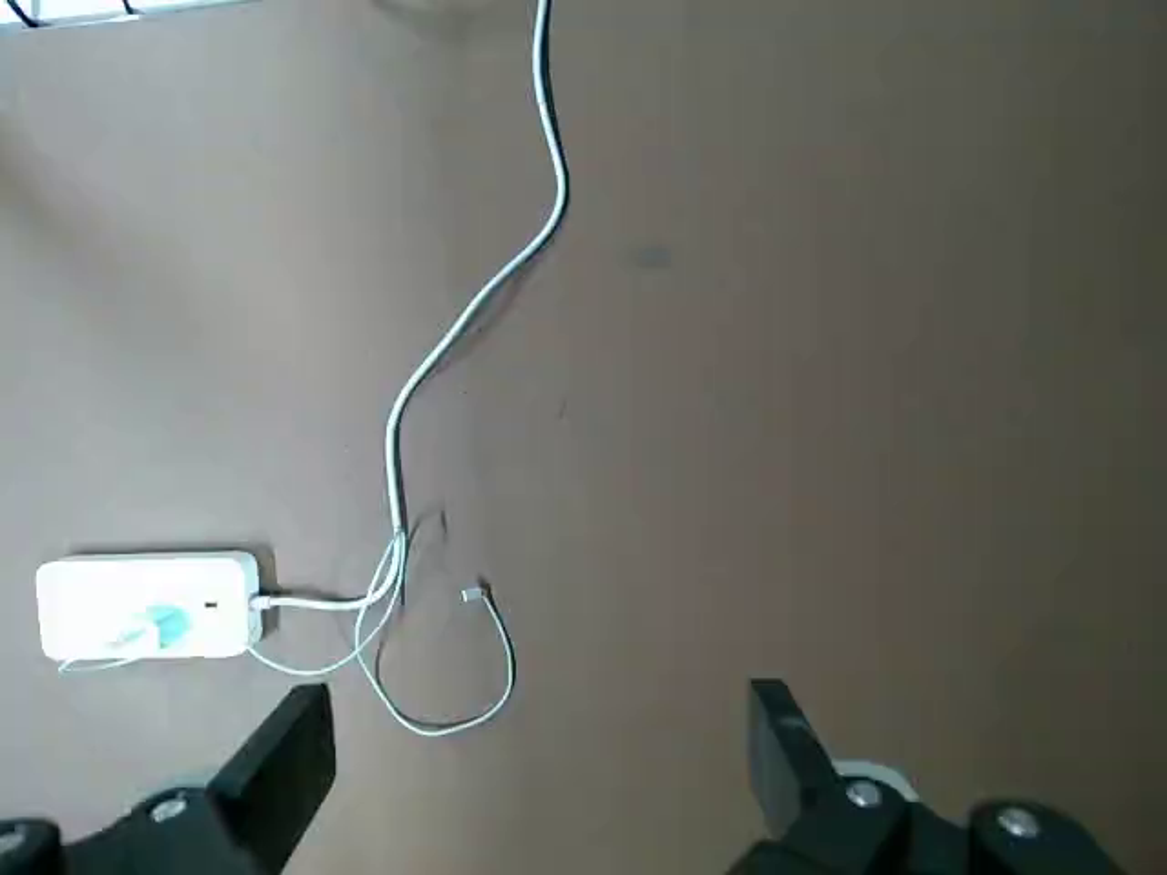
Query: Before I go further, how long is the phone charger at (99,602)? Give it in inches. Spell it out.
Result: Seven inches.
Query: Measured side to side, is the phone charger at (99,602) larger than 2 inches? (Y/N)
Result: Y.
